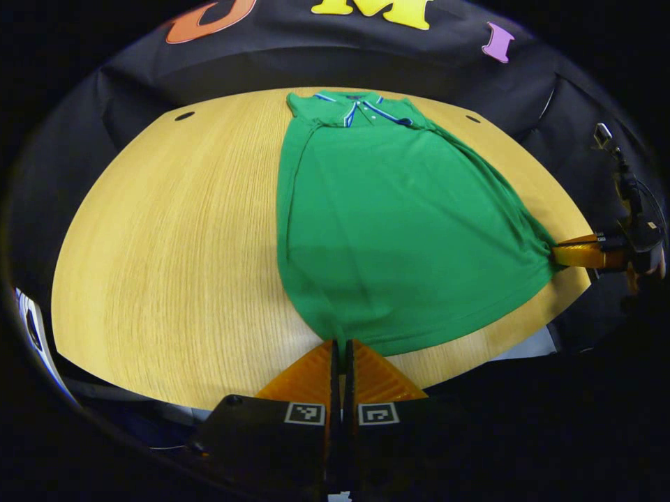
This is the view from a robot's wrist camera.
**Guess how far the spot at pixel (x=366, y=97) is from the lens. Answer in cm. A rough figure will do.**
38 centimetres

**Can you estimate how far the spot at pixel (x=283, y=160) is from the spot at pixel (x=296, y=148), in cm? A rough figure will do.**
3 centimetres

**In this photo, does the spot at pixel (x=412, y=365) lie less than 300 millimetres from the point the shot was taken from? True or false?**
true

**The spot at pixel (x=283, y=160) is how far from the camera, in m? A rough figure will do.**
0.24 metres

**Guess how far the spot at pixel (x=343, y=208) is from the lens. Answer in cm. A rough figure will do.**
20 centimetres

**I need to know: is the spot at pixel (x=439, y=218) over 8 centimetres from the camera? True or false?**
true

